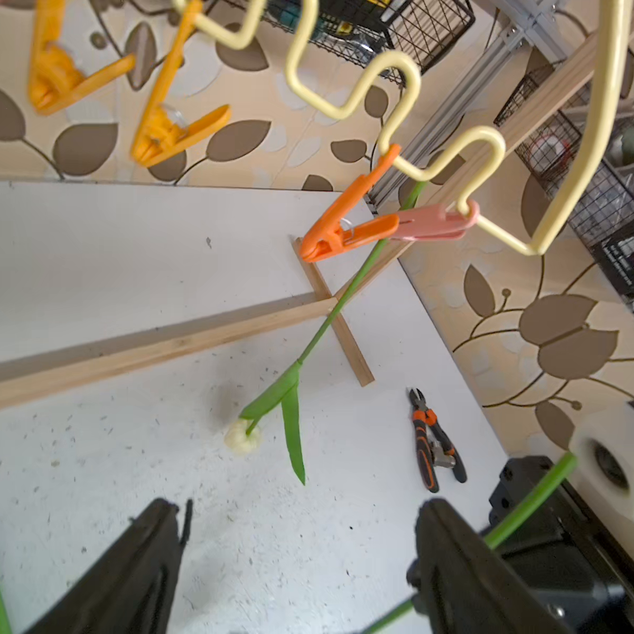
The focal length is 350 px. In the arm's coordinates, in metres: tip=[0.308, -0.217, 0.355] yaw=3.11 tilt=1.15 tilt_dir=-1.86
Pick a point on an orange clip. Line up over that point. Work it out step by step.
Orange clip: at (57, 84)
Where the gripper would land: (127, 564)
Error right in the picture ≈ -0.112 m
Error up in the picture ≈ 0.160 m
Picture right, in the arm's axes = (cos(yaw), sin(yaw)) = (cos(3.11), sin(3.11)) = (-1.000, 0.032)
Picture up, in the arm's axes = (-sin(yaw), cos(yaw)) = (-0.032, -1.000)
Move = error right · picture right + error up · picture up = -0.112 · (-1.000, 0.032) + 0.160 · (-0.032, -1.000) = (0.107, -0.164) m
New position = tip + move = (0.308, -0.217) + (0.107, -0.164) = (0.415, -0.381) m
Distance to move = √(0.107² + (-0.164)²) = 0.196 m
Lined up before moving (within 0.02 m)? 0.196 ≥ 0.02, so no
